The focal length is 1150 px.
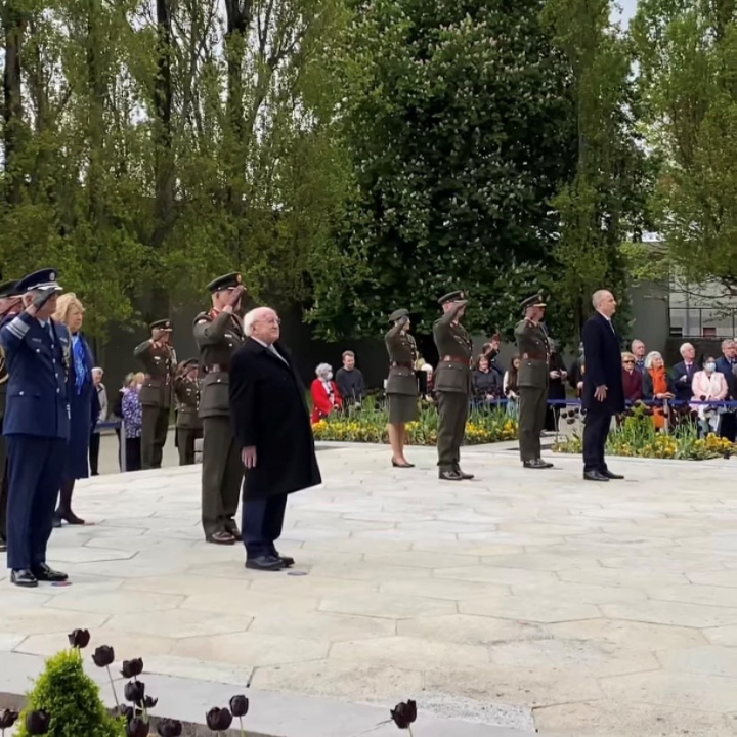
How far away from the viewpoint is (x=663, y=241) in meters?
27.1

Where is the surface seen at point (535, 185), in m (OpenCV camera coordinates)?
(3.93, -4.29, 27.03)

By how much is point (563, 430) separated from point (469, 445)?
11.0 ft

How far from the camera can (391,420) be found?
1284 centimetres

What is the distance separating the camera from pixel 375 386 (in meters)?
34.2

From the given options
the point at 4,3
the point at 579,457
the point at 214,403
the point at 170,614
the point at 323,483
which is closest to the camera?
the point at 170,614

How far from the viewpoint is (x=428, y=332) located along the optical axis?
26.4 metres

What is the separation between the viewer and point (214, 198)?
77.5ft

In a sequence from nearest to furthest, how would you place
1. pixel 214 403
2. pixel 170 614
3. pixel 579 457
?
pixel 170 614, pixel 214 403, pixel 579 457

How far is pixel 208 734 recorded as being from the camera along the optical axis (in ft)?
12.8

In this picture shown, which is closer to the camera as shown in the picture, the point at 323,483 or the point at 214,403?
the point at 214,403

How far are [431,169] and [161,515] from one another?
59.3ft

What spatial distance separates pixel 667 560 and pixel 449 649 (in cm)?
266

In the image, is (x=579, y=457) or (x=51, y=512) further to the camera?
(x=579, y=457)

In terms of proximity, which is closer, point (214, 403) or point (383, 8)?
point (214, 403)

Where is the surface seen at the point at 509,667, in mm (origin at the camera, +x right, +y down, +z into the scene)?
(584, 1243, 4777)

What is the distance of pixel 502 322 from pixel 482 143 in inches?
161

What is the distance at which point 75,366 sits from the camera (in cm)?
849

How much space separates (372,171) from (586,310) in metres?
5.98

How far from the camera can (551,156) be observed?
1077 inches

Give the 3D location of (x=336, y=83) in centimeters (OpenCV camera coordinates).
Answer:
(-69, -607, 2450)

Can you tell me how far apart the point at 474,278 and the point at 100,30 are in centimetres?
979

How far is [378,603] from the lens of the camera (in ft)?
19.6
